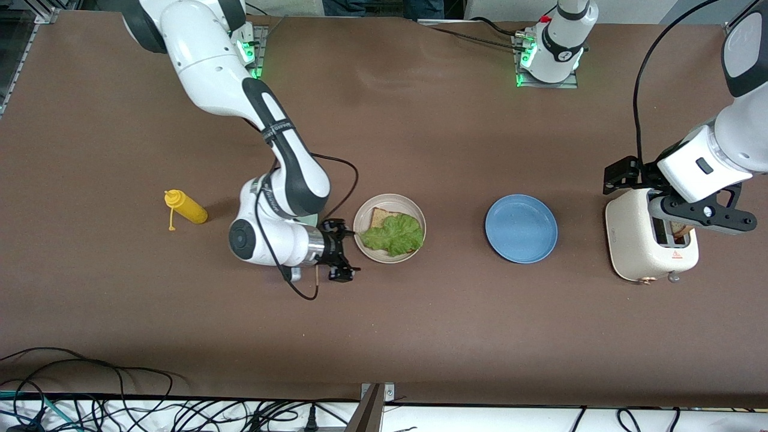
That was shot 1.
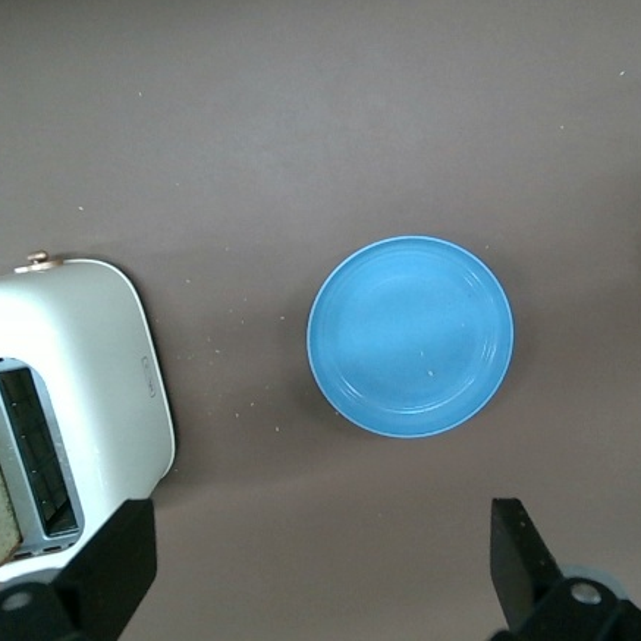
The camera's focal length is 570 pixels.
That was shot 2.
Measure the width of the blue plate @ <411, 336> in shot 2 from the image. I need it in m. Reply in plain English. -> The width of the blue plate @ <411, 336> in shot 2 is 0.200 metres.
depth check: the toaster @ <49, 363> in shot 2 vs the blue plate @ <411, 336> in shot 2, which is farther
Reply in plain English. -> For the toaster @ <49, 363> in shot 2 versus the blue plate @ <411, 336> in shot 2, the deeper object is the blue plate.
